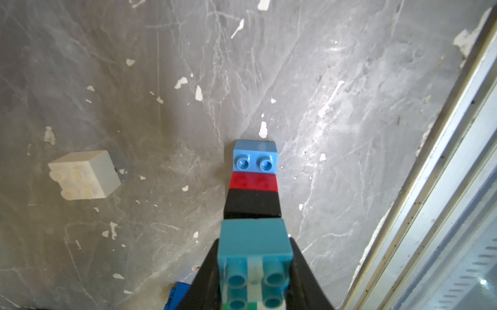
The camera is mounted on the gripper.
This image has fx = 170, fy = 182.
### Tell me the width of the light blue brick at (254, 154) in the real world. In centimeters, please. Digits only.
3.1

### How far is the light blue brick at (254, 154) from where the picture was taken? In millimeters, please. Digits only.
120

